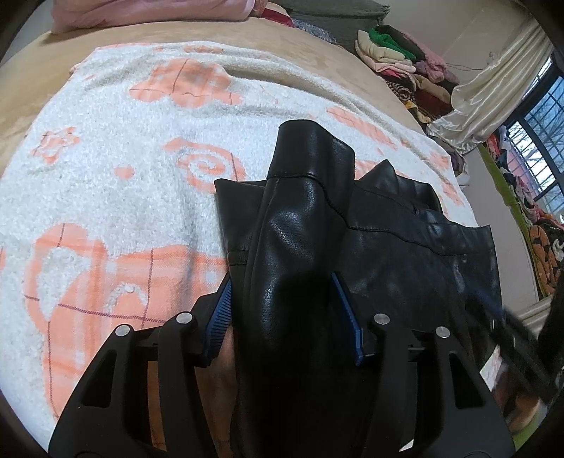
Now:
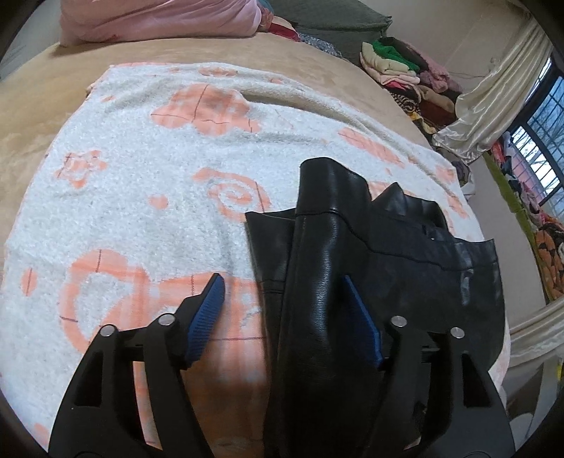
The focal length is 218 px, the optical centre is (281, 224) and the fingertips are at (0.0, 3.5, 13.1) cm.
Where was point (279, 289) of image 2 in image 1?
[243, 260]
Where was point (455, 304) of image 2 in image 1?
[449, 291]
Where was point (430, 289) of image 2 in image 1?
[421, 272]
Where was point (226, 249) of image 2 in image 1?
[190, 220]
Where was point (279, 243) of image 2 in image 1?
[247, 209]
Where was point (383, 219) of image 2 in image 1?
[368, 195]
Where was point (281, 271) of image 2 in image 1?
[246, 240]
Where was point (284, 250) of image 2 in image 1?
[252, 217]
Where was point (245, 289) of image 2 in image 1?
[210, 266]
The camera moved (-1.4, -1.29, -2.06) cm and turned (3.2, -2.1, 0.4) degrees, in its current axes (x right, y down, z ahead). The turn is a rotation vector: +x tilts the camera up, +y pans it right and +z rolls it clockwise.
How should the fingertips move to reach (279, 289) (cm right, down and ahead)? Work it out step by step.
In image 1: (243, 260)
Lens distortion: small
With the camera's turn undone = (243, 260) rotated by (-3.2, 2.1, -0.4) degrees = (251, 273)
Parallax in x = 251 − 279 = -28 px
Pixels from centre = 251 − 281 = -30 px
Depth = (focal length × move right − pixels from centre × move ahead) ÷ parallax = (218 × (-1.4) − (-30) × (-2.06)) ÷ (-28) = (-305.2 − 61.8) ÷ (-28) = -367 ÷ (-28) = 13.1 cm
Right of the camera = (x − centre x) × depth ÷ focal length = (279 − 281) × 13.1 ÷ 218 = -0.1 cm
Down from the camera = (y − centre y) × depth ÷ focal length = (289 − 224) × 13.1 ÷ 218 = 3.9 cm
Offset = (right, down, depth) − fingertips = (-0.1, 3.9, 13.1) − (0.0, 3.5, 13.1) = (-0.1, 0.4, 0.0) cm
Between the fingers? yes
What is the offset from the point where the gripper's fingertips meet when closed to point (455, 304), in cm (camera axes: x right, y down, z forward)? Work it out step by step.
In image 1: (449, 291)
Lens distortion: too large to triangulate
Estimated depth ≈ 18.7 cm
Right of the camera ≈ 21.3 cm
Down from the camera ≈ 9.8 cm
Offset = (right, down, depth) − fingertips = (21.3, 9.8, 18.7) − (0.0, 3.5, 13.1) = (21.3, 6.3, 5.6) cm
Between the fingers? no
